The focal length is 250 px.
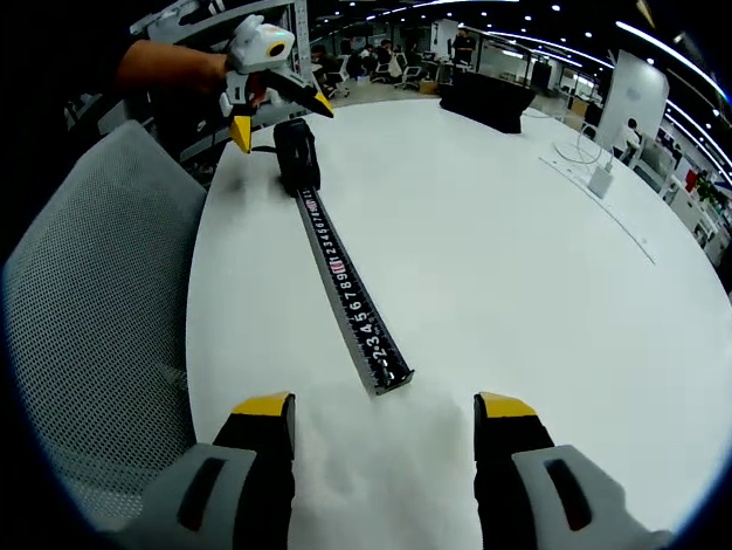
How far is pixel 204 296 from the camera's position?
0.202 metres

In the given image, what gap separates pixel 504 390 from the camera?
0.135 m

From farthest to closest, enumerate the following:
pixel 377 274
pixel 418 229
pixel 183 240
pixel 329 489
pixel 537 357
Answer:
pixel 183 240 > pixel 418 229 > pixel 377 274 > pixel 537 357 > pixel 329 489

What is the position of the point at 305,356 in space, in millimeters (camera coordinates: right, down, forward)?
(-42, 56, 163)

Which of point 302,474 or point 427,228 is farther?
point 427,228

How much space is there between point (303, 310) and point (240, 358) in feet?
0.207

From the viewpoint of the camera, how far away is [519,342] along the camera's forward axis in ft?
0.507

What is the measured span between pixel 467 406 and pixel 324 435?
0.091 m

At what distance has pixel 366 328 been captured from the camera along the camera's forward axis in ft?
0.524

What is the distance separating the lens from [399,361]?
14.3 centimetres

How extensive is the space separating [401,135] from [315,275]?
13.27 inches

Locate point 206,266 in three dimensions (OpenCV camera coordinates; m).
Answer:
(-0.171, -0.010, 0.227)

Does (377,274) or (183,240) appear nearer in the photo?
(377,274)

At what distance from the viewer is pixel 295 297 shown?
7.65 inches

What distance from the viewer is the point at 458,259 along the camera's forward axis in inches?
8.18

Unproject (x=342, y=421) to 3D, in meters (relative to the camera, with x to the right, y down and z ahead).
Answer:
(-0.016, 0.090, 0.134)

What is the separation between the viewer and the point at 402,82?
12.060 feet

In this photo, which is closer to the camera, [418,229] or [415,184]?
[418,229]

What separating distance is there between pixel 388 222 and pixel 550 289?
16.9 centimetres

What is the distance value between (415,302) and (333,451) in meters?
0.120

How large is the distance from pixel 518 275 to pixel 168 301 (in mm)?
353

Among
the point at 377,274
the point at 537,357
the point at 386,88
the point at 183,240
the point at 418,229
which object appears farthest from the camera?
the point at 386,88

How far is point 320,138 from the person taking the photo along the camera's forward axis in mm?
414
